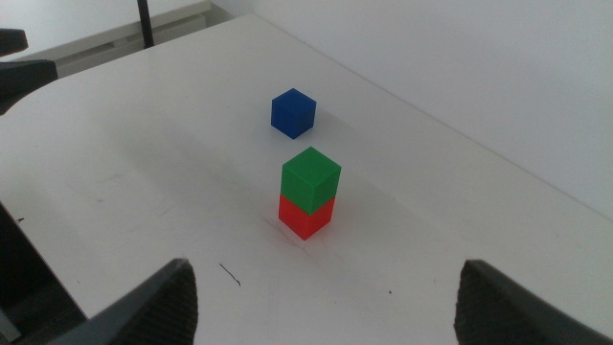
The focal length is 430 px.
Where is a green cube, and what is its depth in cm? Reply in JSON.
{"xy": [311, 178], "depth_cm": 49.7}
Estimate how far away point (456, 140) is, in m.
0.729
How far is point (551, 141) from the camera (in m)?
0.649
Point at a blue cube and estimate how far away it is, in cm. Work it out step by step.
Location: (292, 112)
Edges: (272, 100), (313, 125)
Apparent size = √((313 - 272)² + (125 - 100)²) = 48 px
Physical size ≈ 7.7 cm
Depth = focal length × physical size / apparent size = 430 × 7.7 / 48 = 69.0 cm
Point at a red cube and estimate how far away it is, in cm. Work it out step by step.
Location: (306, 217)
Edges: (279, 216), (331, 219)
Apparent size = √((331 - 279)² + (219 - 216)²) = 52 px
Physical size ≈ 6.9 cm
Depth = focal length × physical size / apparent size = 430 × 6.9 / 52 = 57.1 cm
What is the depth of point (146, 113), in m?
0.703
